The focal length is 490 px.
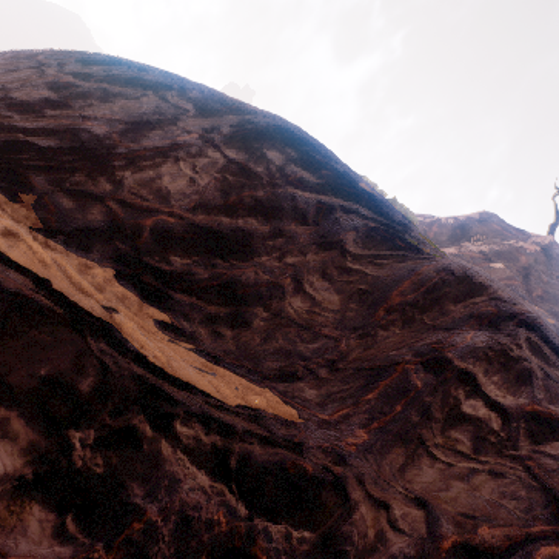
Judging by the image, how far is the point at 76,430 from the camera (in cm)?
138

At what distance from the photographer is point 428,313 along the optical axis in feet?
12.2

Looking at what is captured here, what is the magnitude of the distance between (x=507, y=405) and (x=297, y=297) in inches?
60.3

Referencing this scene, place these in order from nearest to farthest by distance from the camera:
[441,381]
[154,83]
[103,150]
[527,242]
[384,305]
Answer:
[441,381]
[384,305]
[103,150]
[154,83]
[527,242]

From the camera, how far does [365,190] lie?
5.64m

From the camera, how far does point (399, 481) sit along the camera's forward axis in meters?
2.00

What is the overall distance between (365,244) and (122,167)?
2159 mm

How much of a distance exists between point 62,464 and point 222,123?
14.9ft

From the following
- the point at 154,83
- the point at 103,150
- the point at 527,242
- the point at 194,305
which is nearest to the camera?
the point at 194,305

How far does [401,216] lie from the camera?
6026 millimetres

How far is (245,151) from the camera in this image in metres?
4.88

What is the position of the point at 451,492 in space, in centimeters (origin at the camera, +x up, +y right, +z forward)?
(-88, 70, 205)

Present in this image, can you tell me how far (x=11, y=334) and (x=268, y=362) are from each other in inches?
67.4

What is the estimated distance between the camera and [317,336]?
330 centimetres

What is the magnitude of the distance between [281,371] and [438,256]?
2470mm

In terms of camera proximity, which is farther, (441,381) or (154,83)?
(154,83)

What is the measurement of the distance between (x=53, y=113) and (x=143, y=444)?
423cm

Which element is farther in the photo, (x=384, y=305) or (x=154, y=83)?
(x=154, y=83)

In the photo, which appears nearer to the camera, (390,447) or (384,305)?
(390,447)

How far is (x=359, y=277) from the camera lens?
4.01m

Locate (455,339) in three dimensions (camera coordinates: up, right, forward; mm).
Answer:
(-385, 1069, 3197)

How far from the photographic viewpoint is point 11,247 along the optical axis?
1.84 metres

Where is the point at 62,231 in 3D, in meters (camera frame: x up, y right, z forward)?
(0.31, -1.41, 3.08)
